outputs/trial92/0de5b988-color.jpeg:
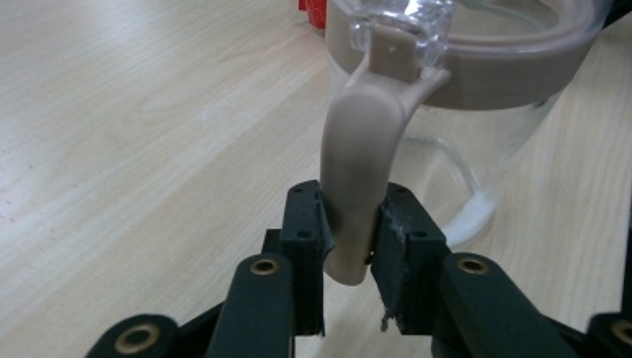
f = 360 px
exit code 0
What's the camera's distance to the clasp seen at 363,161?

2.8 inches

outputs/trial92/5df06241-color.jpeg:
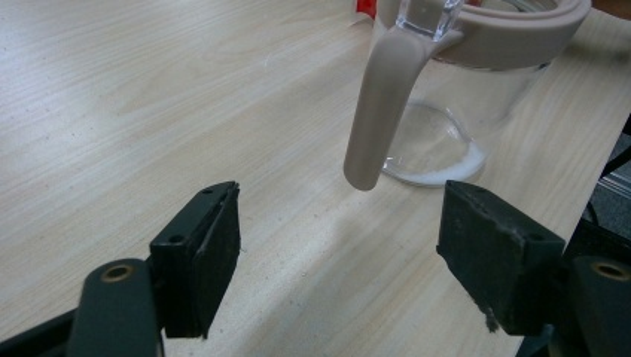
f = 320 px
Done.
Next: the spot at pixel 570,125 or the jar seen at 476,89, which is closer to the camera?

The jar seen at 476,89

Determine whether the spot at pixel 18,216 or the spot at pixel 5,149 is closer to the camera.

The spot at pixel 18,216

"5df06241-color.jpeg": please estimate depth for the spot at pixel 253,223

6.3 inches

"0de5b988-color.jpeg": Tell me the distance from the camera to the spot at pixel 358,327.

5.2 inches

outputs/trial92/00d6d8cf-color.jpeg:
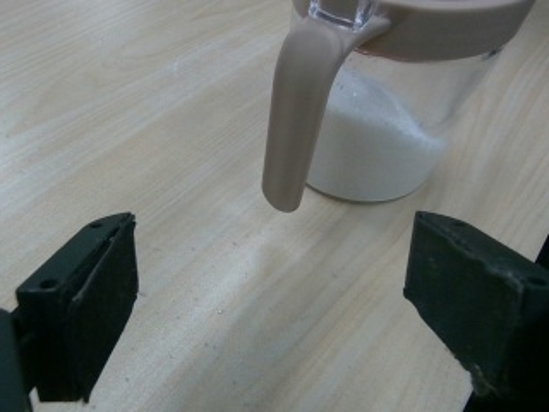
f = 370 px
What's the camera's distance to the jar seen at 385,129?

5.8 inches

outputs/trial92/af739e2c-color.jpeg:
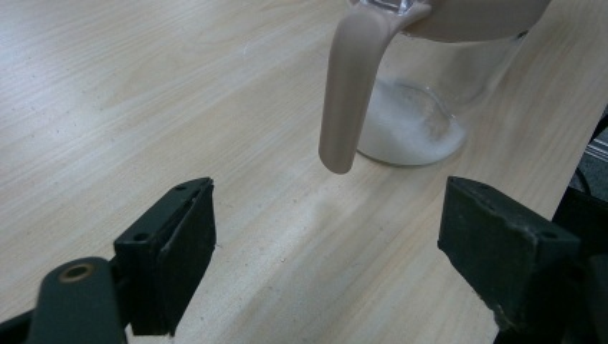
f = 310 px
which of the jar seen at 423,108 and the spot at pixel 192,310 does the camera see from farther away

The jar seen at 423,108

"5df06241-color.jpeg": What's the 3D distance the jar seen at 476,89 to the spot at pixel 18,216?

8.6 inches

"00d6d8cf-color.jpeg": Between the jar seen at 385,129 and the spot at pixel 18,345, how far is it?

5.3 inches

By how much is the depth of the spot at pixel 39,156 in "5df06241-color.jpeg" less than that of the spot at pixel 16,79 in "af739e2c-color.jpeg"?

1.5 inches

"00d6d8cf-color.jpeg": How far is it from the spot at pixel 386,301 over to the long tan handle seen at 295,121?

3.3 inches

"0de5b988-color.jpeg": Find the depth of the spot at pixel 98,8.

12.5 inches

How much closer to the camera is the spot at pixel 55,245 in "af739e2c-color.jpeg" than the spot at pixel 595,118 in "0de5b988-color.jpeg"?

2.9 inches

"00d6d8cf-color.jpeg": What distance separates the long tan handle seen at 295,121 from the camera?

4.5 inches

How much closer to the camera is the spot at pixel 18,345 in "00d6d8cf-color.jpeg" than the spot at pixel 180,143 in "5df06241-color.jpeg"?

5.2 inches

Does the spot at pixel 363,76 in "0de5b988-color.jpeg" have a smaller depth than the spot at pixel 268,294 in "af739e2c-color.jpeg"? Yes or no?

Yes

